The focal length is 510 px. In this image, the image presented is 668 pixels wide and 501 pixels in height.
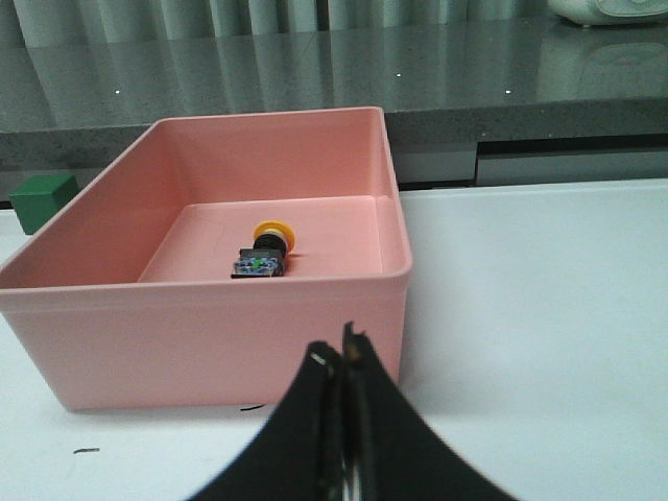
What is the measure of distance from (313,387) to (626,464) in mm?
266

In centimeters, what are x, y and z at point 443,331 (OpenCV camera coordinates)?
(8.3, 6.9, 38.1)

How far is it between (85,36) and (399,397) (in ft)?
4.280

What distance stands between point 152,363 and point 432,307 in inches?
8.34

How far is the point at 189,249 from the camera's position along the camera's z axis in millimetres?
503

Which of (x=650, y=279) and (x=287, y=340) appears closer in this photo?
(x=287, y=340)

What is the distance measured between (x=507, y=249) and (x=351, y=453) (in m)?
0.413

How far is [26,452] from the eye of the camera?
31.2cm

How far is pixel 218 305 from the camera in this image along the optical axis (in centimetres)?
28.2

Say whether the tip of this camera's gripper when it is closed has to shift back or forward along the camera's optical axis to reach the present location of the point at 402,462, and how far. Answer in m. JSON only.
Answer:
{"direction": "back", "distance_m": 0.048}

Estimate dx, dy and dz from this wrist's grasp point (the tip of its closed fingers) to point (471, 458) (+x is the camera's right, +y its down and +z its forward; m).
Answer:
(0.075, 0.091, 0.171)

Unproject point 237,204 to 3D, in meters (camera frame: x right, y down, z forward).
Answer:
(-0.106, -0.039, 0.585)

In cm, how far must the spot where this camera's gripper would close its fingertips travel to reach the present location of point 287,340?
18.3

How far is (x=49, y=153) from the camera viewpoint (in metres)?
0.586

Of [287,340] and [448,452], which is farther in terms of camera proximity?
[287,340]

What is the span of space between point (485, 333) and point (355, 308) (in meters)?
0.141

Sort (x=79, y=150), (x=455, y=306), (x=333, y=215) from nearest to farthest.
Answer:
1. (x=455, y=306)
2. (x=333, y=215)
3. (x=79, y=150)

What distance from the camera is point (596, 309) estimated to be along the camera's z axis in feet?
1.283

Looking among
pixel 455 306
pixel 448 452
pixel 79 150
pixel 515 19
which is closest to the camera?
pixel 448 452

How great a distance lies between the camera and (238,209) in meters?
0.574

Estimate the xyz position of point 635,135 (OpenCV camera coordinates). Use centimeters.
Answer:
(32.8, -11.1, 55.9)

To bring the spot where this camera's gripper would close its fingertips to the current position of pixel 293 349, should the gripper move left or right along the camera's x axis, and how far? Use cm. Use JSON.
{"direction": "left", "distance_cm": 2.4}

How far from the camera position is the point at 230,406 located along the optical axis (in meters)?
0.331

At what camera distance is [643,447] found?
287 millimetres

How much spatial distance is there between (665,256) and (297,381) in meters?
0.459

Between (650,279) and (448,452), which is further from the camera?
(650,279)

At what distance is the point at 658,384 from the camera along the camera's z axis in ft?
1.065
